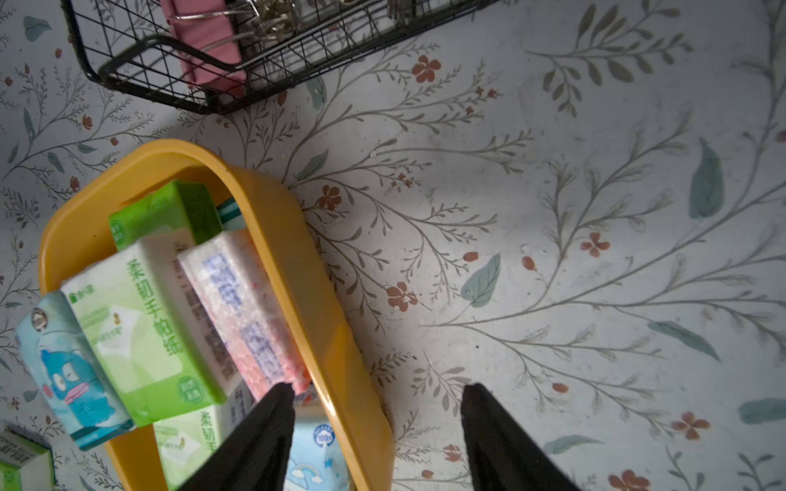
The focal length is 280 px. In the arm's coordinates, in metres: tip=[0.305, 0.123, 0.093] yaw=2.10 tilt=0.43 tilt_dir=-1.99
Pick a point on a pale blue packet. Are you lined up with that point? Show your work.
Pale blue packet: pixel (66, 372)
Where the gripper would land: (418, 306)
Error right in the picture ≈ -0.160 m
Error up in the picture ≈ -0.016 m
Picture right, in the arm's axes = (cos(yaw), sin(yaw)) = (cos(2.10), sin(2.10)) = (-0.505, 0.863)
Picture up, in the arm's axes = (-sin(yaw), cos(yaw)) = (-0.863, -0.505)
Move = error right × picture right + error up × picture up = -0.160 × (-0.505, 0.863) + (-0.016) × (-0.863, -0.505) = (0.095, -0.130) m
New position = tip + move = (0.305, 0.123) + (0.095, -0.130) = (0.400, -0.007) m
Length of the move = √(0.095² + (-0.130)²) = 0.161 m
Lined up (within 0.02 m)? 0.161 ≥ 0.02, so no
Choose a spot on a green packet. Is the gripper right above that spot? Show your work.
Green packet: pixel (178, 207)
Where the gripper would land: (418, 306)
Error right in the picture ≈ -0.120 m
Error up in the picture ≈ 0.060 m
Picture right, in the arm's axes = (cos(yaw), sin(yaw)) = (cos(2.10), sin(2.10)) = (-0.505, 0.863)
Picture up, in the arm's axes = (-sin(yaw), cos(yaw)) = (-0.863, -0.505)
Move = error right × picture right + error up × picture up = -0.120 × (-0.505, 0.863) + 0.060 × (-0.863, -0.505) = (0.009, -0.134) m
New position = tip + move = (0.305, 0.123) + (0.009, -0.134) = (0.314, -0.011) m
Length of the move = √(0.009² + (-0.134)²) = 0.134 m
Lined up (within 0.02 m)? 0.134 ≥ 0.02, so no
